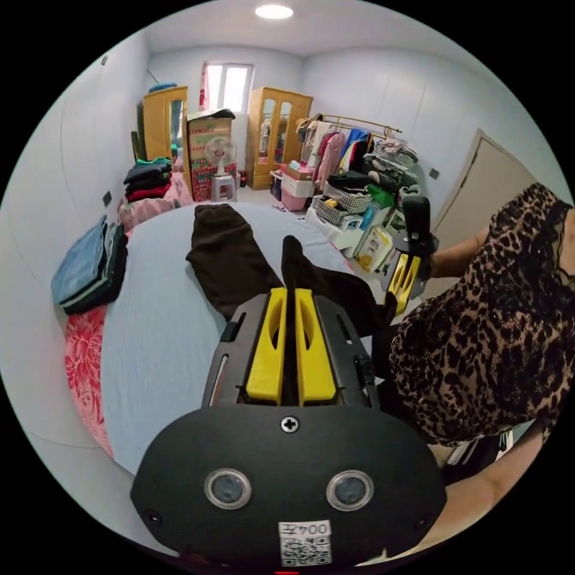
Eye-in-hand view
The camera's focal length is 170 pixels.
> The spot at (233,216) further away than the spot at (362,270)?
no
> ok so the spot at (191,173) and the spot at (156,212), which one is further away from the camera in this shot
the spot at (191,173)
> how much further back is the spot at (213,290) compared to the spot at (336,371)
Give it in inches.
approximately 17.9 inches
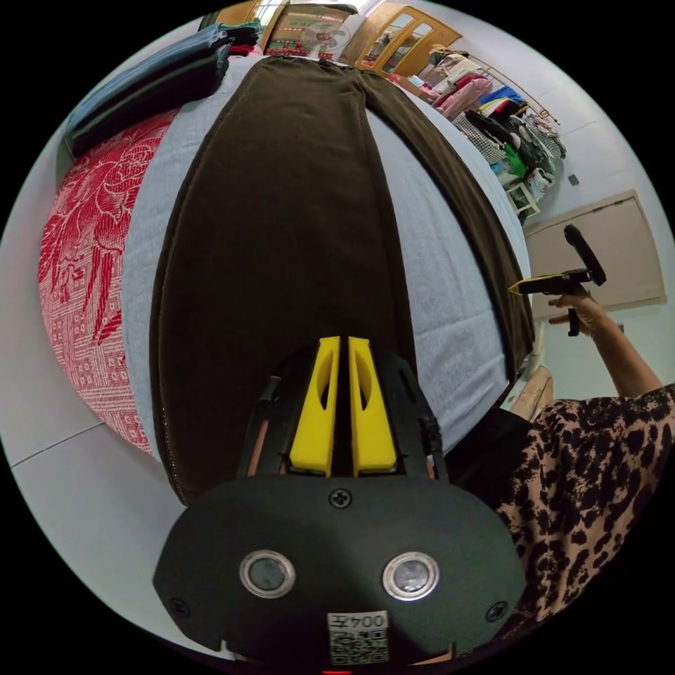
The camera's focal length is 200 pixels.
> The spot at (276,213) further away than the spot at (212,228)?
yes
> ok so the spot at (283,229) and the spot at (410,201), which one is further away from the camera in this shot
the spot at (410,201)
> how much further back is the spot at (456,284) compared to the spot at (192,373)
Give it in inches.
approximately 5.0 inches
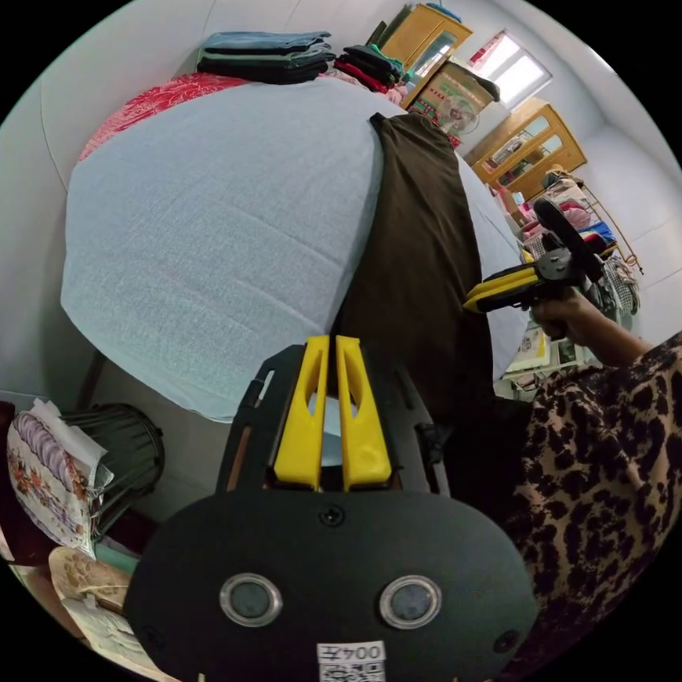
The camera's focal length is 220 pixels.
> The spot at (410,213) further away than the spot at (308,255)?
yes
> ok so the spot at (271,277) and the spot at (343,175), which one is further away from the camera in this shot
the spot at (343,175)
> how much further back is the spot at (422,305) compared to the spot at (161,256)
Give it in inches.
approximately 4.6 inches
